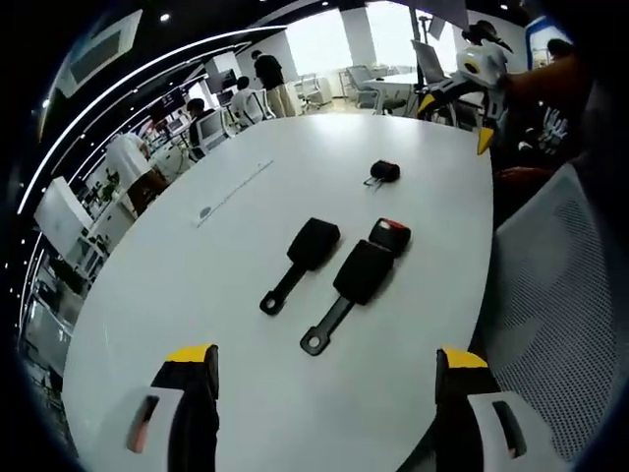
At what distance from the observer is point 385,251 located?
0.815 ft

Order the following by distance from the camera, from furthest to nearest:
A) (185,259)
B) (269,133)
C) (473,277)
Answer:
(269,133) → (185,259) → (473,277)

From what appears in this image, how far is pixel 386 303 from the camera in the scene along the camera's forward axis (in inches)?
9.34

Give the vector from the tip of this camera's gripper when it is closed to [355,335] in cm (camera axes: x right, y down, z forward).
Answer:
(3.3, 4.1, 10.6)

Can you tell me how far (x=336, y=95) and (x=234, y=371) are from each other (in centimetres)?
476.6

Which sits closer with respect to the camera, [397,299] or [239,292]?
[397,299]

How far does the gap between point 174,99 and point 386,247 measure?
152.00 inches

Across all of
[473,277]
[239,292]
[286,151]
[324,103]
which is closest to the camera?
[473,277]

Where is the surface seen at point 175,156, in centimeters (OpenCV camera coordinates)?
(-182.8, -113.1, 190.4)

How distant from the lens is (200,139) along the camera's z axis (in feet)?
5.700

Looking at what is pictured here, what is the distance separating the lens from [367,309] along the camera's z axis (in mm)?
239

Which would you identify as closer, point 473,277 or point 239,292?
point 473,277

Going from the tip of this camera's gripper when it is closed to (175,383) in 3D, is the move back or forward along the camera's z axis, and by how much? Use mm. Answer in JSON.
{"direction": "back", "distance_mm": 59}

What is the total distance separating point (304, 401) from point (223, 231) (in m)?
0.348

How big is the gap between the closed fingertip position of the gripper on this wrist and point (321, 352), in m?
0.118

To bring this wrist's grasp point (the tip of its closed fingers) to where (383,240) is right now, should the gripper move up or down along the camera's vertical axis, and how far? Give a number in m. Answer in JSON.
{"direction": "up", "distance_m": 0.069}

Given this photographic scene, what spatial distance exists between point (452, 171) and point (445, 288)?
28.5 cm

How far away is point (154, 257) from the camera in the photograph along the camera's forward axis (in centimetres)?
41.3

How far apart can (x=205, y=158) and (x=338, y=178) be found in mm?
744

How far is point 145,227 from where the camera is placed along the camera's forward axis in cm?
55.0

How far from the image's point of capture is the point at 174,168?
196.6cm

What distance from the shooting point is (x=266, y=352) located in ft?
0.749

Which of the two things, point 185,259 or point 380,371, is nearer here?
point 380,371

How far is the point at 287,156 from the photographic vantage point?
0.547m

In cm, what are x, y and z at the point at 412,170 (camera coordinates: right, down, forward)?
(18.8, -16.4, 39.0)

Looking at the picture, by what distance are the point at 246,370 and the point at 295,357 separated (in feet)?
0.227

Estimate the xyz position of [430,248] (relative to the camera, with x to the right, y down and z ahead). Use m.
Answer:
(0.153, 0.000, 0.269)
